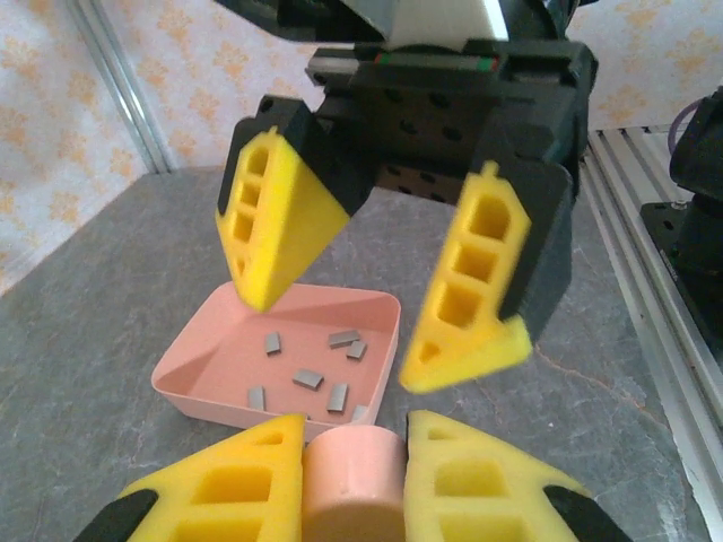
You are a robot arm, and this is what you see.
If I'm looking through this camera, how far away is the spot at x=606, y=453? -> I'd estimate 28.9 cm.
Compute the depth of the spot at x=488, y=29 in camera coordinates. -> About 13.2 cm.
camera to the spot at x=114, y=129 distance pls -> Approximately 73.9 cm.
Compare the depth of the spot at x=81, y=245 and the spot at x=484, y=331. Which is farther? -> I think the spot at x=81, y=245.
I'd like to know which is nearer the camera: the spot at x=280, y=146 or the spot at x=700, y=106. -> the spot at x=280, y=146
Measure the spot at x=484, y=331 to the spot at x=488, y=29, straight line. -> The distance is about 9.0 cm.
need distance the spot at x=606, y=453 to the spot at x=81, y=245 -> Somewhere around 66.5 cm.
